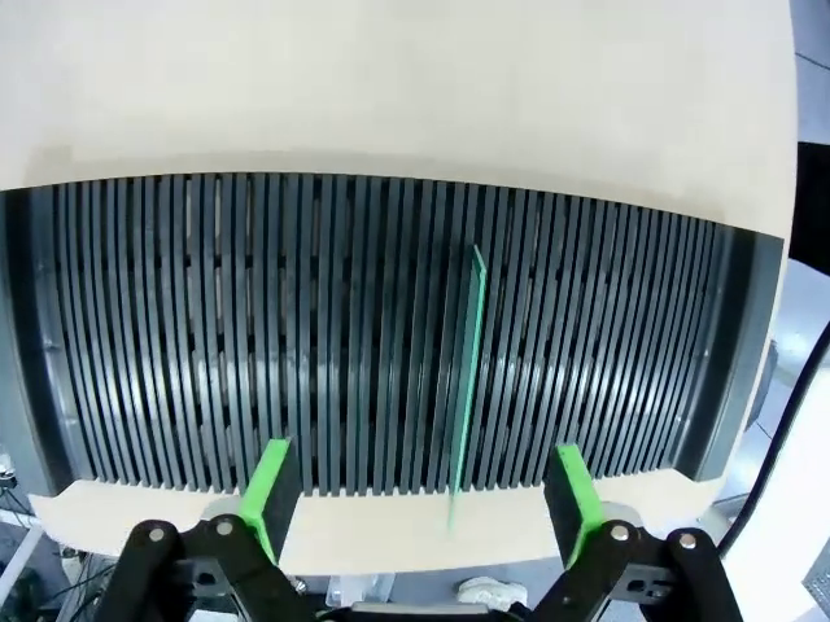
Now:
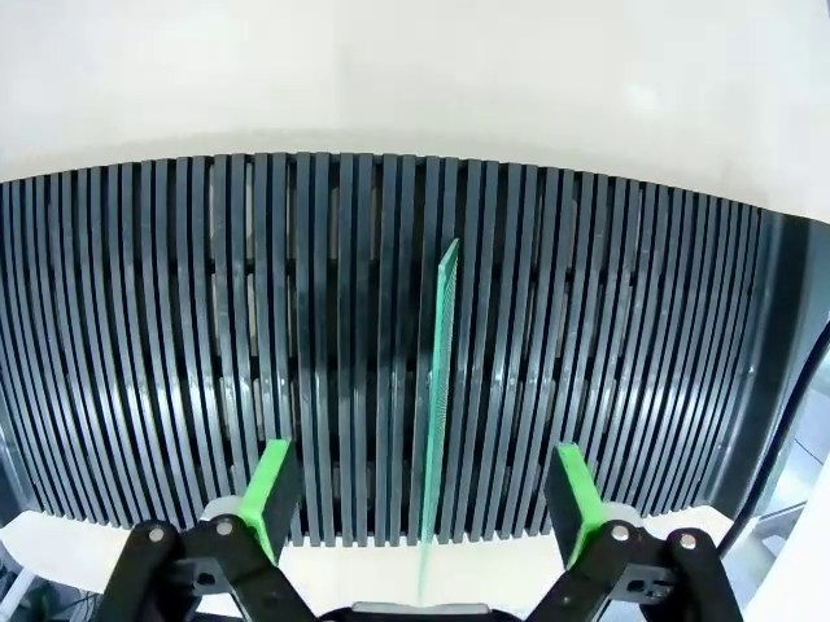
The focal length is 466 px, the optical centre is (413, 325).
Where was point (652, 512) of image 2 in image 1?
[625, 471]
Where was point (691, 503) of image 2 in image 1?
[658, 466]
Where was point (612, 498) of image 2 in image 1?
[591, 456]
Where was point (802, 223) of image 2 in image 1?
[749, 234]
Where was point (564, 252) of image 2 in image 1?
[555, 256]
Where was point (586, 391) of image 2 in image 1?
[570, 367]
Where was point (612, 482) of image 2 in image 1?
[590, 443]
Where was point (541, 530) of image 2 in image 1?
[532, 483]
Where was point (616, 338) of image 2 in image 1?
[593, 325]
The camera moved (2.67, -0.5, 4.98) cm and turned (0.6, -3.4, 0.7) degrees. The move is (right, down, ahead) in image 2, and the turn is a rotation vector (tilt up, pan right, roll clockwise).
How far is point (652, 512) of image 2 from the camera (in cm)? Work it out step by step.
Same point in image 1: (625, 471)
Lens distortion: too large to triangulate
Depth ≈ 22.9 cm
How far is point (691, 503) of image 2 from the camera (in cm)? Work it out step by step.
Same point in image 1: (658, 466)
Lens distortion: too large to triangulate
Depth ≈ 23.4 cm
